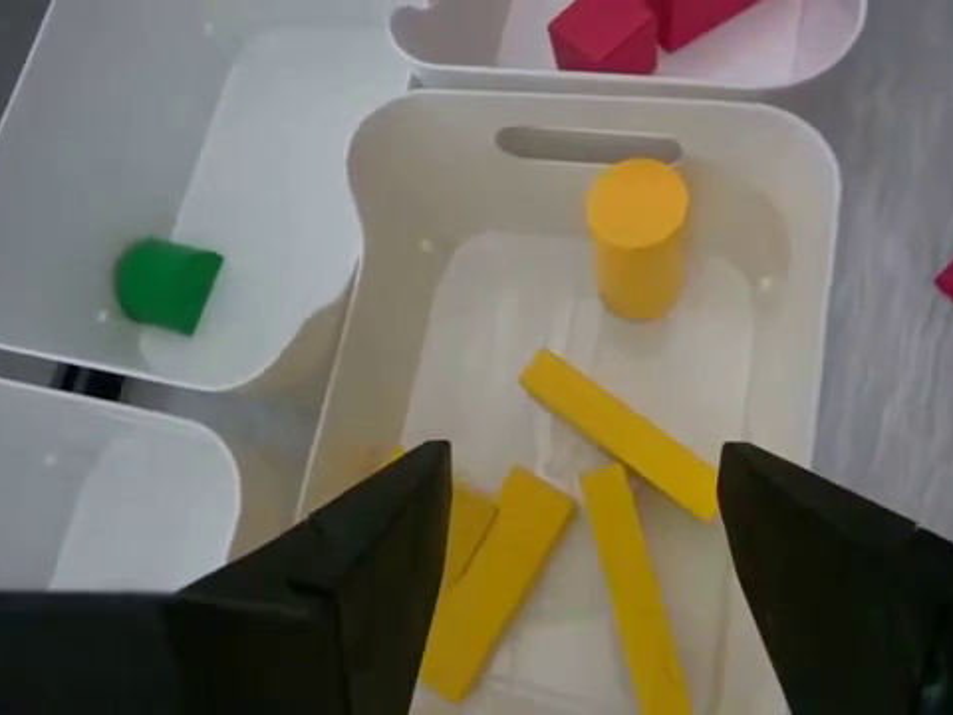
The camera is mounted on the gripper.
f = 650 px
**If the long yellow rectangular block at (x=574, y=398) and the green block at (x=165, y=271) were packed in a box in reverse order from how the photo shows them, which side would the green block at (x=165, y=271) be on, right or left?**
Right

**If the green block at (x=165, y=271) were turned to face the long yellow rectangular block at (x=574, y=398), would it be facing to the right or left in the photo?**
Right

